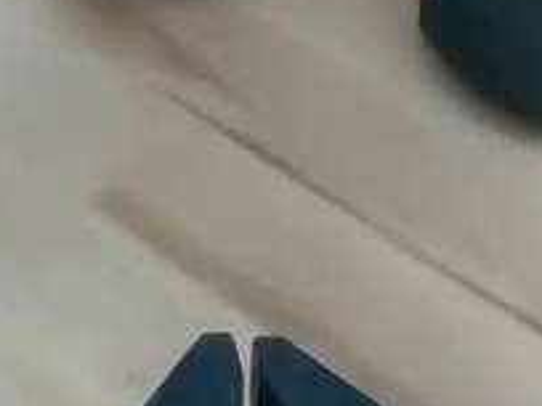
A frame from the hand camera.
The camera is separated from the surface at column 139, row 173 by 26 centimeters.
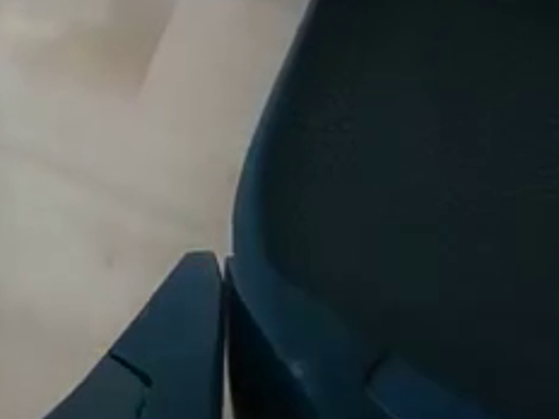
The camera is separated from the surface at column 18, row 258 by 16 centimeters.
